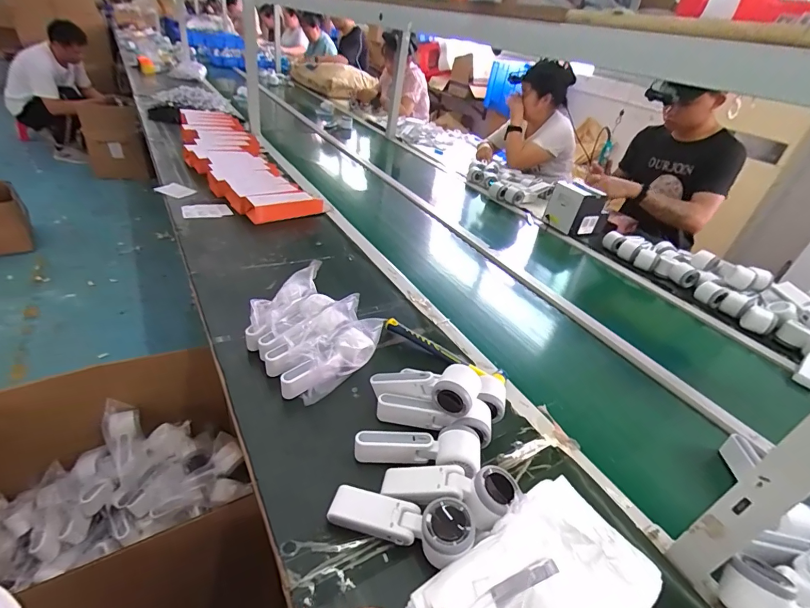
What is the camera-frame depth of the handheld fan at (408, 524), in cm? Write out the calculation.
Opposite edges: (338, 488), (473, 546)
True size parallel to the image plane ≈ 16.8 cm
Size in the image = √((473 − 338)² + (546 − 488)²) = 147 px
Focal length ≈ 400 px
Depth = focal length × true size ÷ size in the image = 400 × 16.8 ÷ 147 = 45.7 cm
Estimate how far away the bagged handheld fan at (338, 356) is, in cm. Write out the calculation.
Opposite edges: (284, 398), (383, 320)
True size parallel to the image plane ≈ 20.4 cm
Size in the image = √((383 − 284)² + (398 − 320)²) = 126 px
Depth = focal length × true size ÷ size in the image = 400 × 20.4 ÷ 126 = 64.8 cm
